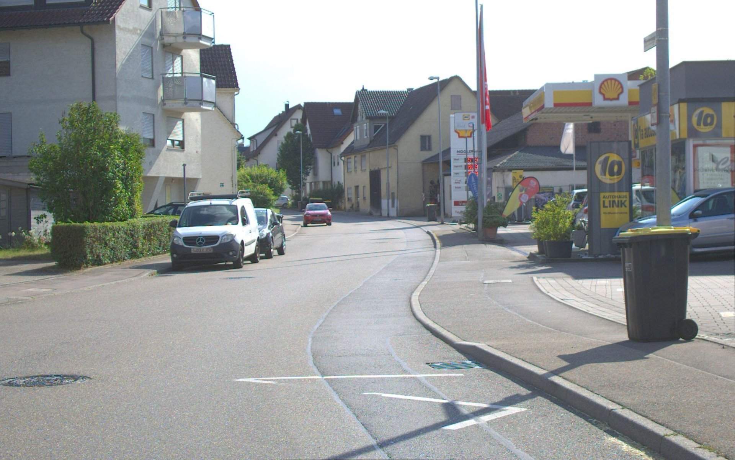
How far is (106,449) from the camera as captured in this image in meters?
8.06

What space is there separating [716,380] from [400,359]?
3.58m

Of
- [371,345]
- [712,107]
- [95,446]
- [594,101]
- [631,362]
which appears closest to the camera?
[95,446]

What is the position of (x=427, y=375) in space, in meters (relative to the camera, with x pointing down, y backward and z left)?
(1.29, -11.35, -0.54)

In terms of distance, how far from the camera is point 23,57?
52.3m

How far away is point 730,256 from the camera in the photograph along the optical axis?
27994 mm

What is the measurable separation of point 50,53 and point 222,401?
44442mm

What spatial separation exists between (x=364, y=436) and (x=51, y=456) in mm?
2001

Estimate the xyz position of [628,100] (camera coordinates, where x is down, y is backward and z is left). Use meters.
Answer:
(-4.48, -47.47, -9.55)

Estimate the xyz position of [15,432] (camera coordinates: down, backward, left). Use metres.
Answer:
(1.37, -8.75, 2.34)

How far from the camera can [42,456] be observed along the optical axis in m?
7.91

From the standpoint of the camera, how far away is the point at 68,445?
8252mm

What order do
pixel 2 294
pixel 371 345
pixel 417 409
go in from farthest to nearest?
pixel 2 294
pixel 371 345
pixel 417 409

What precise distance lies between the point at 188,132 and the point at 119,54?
6540 millimetres

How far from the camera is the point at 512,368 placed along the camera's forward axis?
11.6 m

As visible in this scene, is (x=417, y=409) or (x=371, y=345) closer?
(x=417, y=409)

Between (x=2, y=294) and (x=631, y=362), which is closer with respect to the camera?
(x=631, y=362)

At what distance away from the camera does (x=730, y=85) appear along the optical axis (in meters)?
29.2

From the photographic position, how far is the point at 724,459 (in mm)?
7086

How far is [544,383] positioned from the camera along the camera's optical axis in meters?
10.5

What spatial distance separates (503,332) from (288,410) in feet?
16.6

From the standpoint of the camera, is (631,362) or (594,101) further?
(594,101)

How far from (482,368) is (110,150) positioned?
1041 inches
